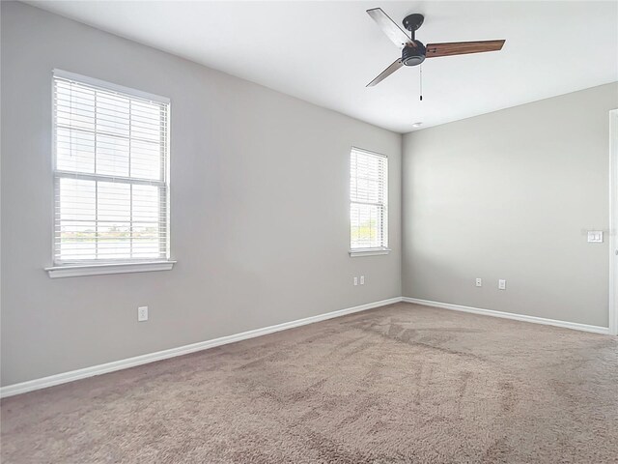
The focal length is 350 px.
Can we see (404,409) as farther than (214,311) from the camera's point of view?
No

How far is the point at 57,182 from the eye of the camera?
2.59m

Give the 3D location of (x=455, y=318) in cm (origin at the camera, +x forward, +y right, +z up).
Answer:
(454, 189, -112)

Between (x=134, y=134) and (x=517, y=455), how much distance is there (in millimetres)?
3404

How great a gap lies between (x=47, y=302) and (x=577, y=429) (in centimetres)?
350

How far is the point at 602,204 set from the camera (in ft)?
12.7

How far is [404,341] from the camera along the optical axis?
3590 millimetres

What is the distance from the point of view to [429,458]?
173cm

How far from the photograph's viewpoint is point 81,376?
2.64 m

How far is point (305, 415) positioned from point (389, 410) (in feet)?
1.74

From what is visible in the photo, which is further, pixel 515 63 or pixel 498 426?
pixel 515 63

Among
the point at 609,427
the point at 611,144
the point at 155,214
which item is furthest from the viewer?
the point at 611,144

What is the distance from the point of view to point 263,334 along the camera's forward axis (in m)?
3.80

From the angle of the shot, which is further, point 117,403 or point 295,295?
point 295,295

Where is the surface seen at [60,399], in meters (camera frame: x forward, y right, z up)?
(2.32, -1.64, -1.11)

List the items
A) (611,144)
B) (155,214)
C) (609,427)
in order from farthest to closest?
1. (611,144)
2. (155,214)
3. (609,427)

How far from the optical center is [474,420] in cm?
207

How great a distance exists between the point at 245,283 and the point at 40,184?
1.94 meters

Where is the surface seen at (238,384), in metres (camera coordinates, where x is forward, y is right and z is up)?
(2.57, -0.52, -1.11)

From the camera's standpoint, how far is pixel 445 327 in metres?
4.13

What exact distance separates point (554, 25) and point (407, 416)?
305cm

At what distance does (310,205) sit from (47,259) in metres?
2.69

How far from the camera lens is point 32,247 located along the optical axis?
97.1 inches
